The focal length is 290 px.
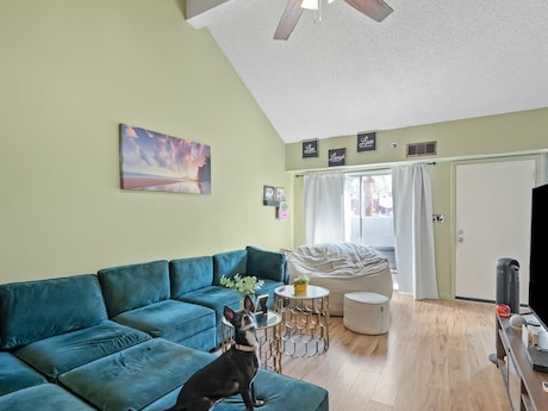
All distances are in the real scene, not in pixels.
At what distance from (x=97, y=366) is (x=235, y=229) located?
2681 millimetres

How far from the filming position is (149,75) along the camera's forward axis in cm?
307

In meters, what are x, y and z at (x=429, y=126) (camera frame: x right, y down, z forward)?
(2.31, -1.15, 4.44)

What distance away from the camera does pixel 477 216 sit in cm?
420

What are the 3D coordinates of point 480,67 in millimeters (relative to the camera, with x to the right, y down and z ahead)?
(2316, -1537, 3389)

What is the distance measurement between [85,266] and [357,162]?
4129mm

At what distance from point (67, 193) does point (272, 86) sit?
10.1 feet

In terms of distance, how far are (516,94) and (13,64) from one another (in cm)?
504

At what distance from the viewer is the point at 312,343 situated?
9.42ft

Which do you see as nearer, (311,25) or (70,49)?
(70,49)

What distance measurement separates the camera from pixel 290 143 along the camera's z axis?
5588 millimetres

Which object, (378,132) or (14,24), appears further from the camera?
(378,132)

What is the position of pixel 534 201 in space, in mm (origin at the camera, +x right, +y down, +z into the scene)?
(1731, -17, 1968)

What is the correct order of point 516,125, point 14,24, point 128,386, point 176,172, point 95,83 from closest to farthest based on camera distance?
point 128,386, point 14,24, point 95,83, point 176,172, point 516,125

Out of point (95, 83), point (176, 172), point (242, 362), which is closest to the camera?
point (242, 362)

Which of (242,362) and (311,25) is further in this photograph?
(311,25)

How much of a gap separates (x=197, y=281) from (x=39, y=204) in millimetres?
1635

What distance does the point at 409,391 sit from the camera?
210cm

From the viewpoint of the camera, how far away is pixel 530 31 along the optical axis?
9.59 ft

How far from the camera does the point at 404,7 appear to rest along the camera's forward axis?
9.67ft

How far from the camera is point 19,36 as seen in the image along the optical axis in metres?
2.14

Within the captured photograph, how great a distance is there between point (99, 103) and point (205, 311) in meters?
2.09

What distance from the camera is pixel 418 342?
290cm
